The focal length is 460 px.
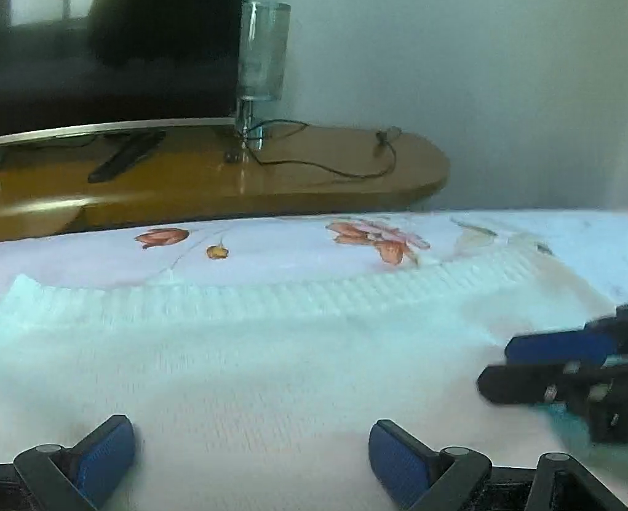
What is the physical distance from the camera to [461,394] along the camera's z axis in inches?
7.47

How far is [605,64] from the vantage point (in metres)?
1.29

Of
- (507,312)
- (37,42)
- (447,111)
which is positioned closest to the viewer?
(507,312)

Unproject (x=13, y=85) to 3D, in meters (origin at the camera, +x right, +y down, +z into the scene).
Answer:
(-0.439, -0.278, 0.562)

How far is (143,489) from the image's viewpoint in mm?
125

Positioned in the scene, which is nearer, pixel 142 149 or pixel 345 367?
pixel 345 367

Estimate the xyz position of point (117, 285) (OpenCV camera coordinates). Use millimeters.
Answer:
(-102, 14, 227)

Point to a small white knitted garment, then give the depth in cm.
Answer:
(253, 358), 19.2 cm

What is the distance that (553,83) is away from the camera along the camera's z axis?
1251mm

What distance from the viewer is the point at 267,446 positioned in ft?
0.50

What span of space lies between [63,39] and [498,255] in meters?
0.64

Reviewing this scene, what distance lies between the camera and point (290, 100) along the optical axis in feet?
3.32

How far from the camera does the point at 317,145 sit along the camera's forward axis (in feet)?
2.91

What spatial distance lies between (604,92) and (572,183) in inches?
14.51

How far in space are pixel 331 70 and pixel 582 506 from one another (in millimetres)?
1055

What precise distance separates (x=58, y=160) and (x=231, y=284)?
1.901ft

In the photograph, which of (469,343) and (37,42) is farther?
(37,42)

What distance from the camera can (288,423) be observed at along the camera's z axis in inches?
6.39
